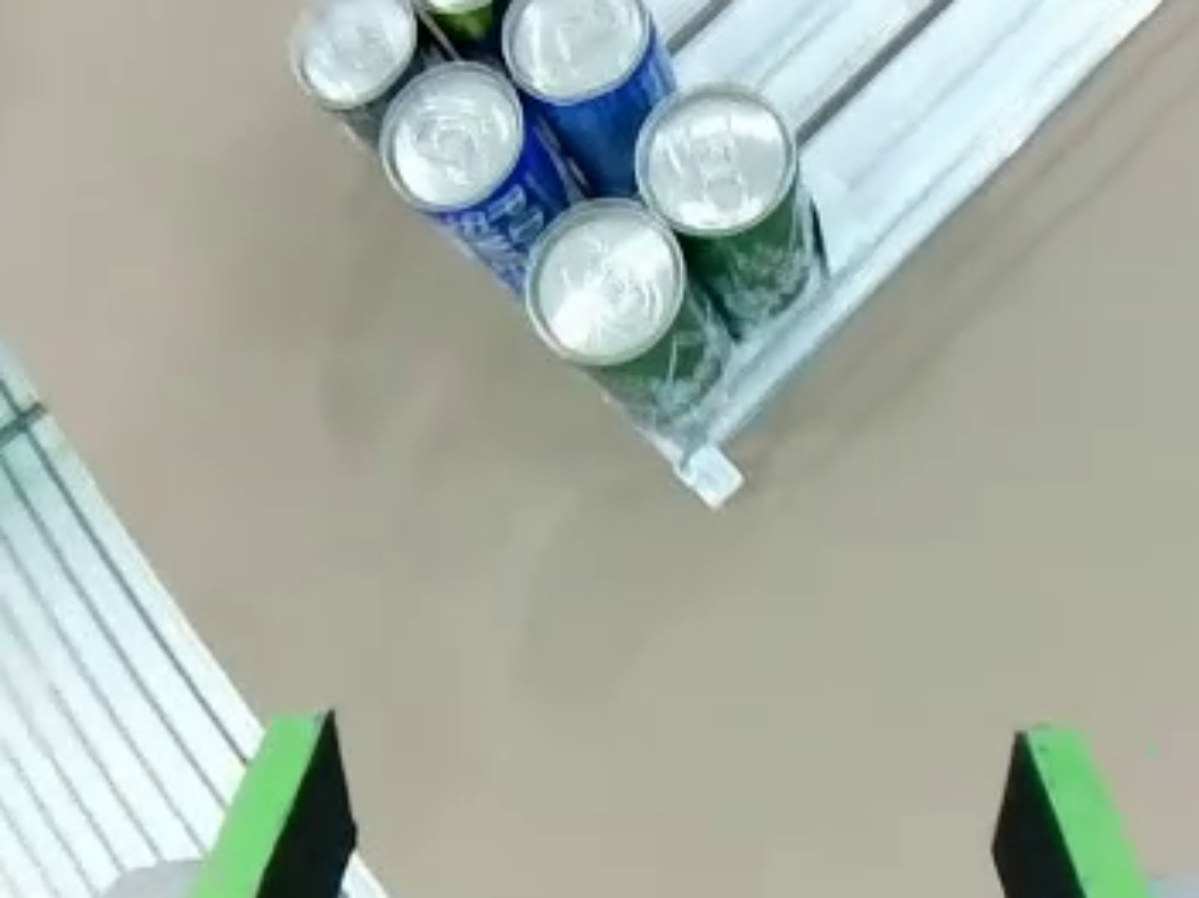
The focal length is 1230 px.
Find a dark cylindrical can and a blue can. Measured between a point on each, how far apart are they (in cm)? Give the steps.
Dark cylindrical can: pixel (613, 305), depth ≈ 38.6 cm
Blue can: pixel (582, 52), depth ≈ 40.4 cm
Gap in the image plane ≈ 8.9 cm
Depth gap = 40.4 − 38.6 = 1.8 cm
Straight-line distance = √(gap in the image plane² + depth gap²) = √(8.9² + 1.8²) = 9.1 cm
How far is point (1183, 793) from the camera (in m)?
0.445
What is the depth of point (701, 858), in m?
0.484
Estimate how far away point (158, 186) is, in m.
0.603
